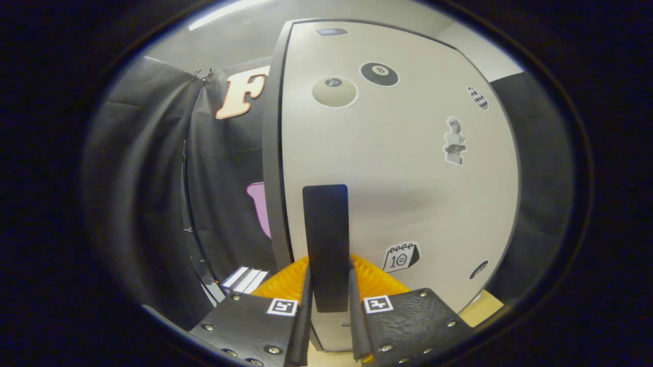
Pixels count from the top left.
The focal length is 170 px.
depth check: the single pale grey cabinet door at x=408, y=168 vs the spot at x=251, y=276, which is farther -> The spot at x=251, y=276.
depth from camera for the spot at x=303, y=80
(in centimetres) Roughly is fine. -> 12 centimetres.
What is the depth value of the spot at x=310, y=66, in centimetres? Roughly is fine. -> 12 centimetres.
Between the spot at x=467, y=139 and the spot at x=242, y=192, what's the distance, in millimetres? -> 662 millimetres.
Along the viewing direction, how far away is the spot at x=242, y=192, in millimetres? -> 575 millimetres.
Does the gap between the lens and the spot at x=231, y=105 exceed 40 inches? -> No.
